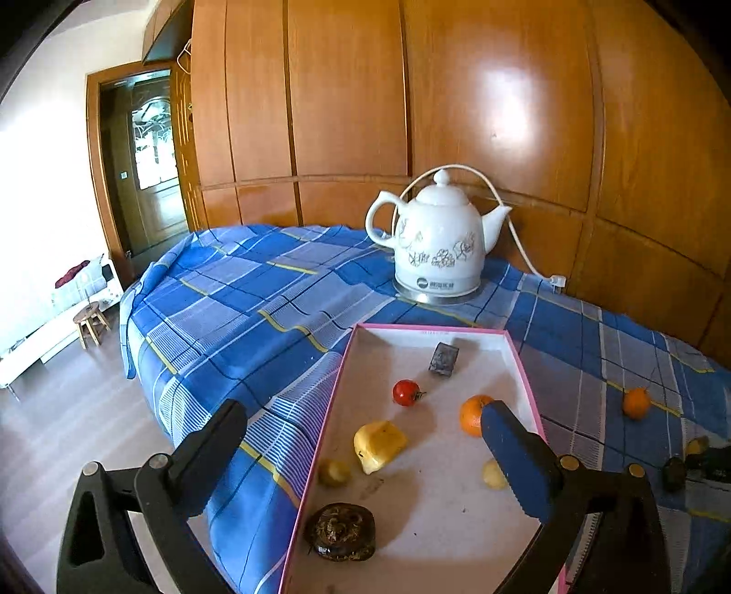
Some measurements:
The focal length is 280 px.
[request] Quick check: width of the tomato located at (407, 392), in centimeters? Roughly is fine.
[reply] 3 cm.
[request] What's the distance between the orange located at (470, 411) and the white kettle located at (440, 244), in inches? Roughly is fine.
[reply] 10 in.
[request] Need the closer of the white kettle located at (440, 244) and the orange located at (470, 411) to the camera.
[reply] The orange.
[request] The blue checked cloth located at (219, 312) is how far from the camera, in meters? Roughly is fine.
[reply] 0.45 m.
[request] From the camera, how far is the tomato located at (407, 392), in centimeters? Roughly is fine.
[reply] 26 cm.
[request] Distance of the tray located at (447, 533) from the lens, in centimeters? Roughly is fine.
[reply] 16 cm.
